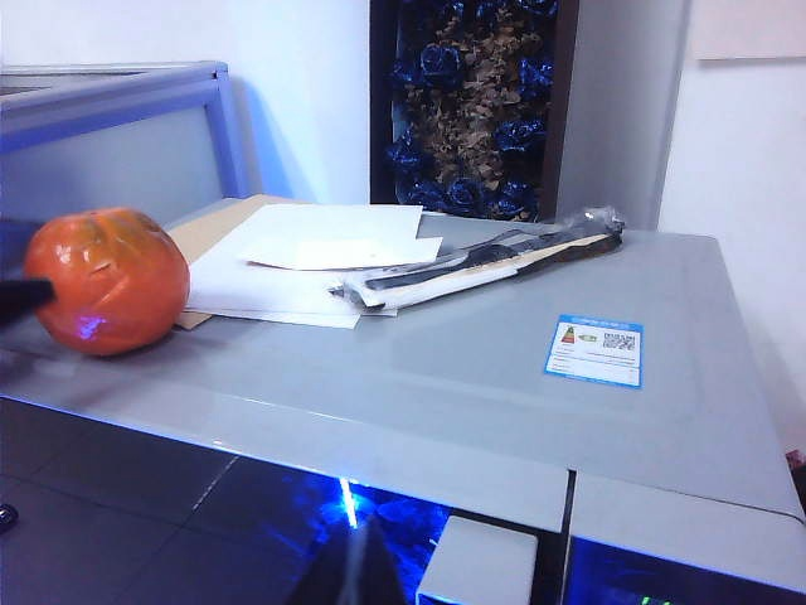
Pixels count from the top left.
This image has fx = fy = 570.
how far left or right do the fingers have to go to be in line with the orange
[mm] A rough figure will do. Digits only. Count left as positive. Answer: +137
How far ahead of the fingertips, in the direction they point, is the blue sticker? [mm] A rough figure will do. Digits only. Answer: 179
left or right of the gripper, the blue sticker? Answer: right
